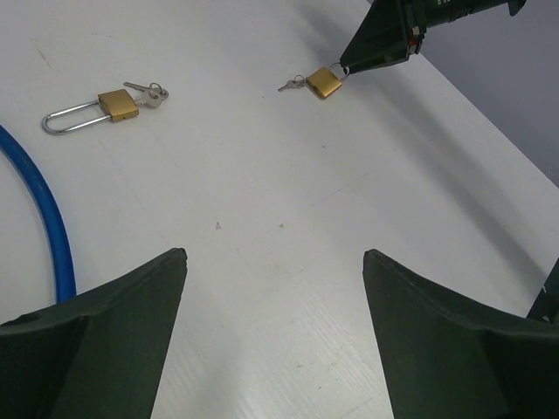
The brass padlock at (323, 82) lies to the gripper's right.
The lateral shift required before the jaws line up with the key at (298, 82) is 0.027 m to the right.
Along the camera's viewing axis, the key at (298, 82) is 0.447 m out.
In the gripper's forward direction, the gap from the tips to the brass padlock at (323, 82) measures 0.343 m.
